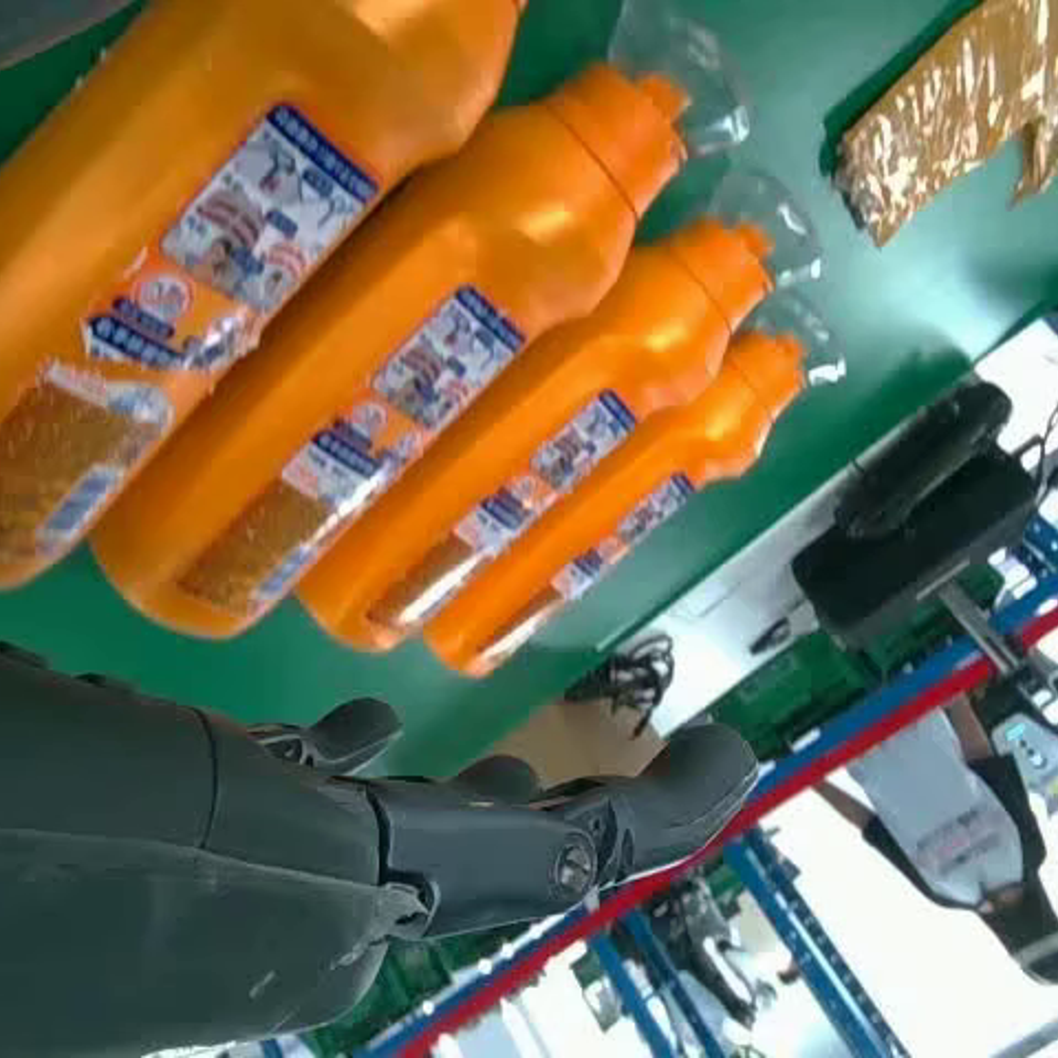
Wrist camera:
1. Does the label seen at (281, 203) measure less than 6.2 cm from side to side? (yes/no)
yes
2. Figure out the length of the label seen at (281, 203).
~8.3 cm
